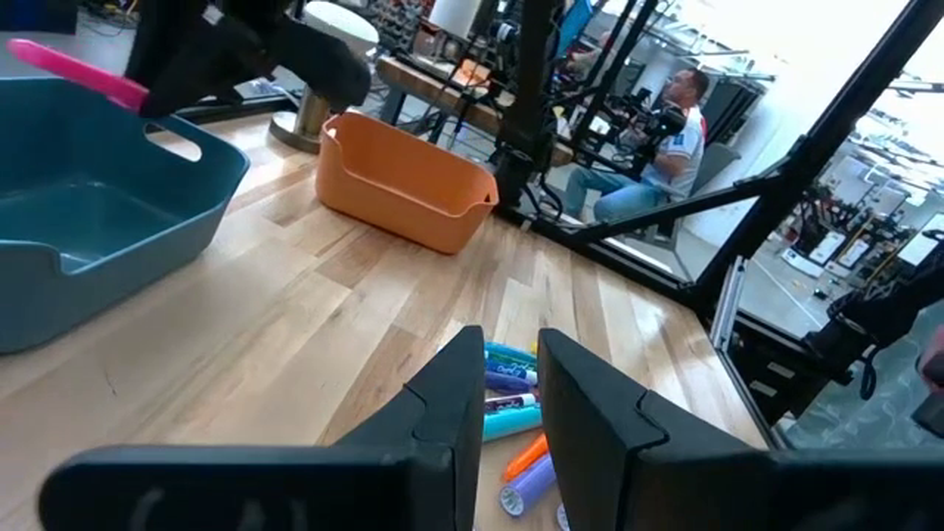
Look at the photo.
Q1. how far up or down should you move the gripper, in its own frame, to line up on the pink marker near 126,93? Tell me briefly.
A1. Move 5.8 cm up.

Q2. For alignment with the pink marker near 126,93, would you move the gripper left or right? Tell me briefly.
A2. Easy: left.

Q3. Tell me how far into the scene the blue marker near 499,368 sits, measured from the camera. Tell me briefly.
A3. The camera is 39.7 cm from the blue marker near 499,368.

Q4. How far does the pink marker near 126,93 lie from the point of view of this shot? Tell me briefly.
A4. 27.5 cm or so.

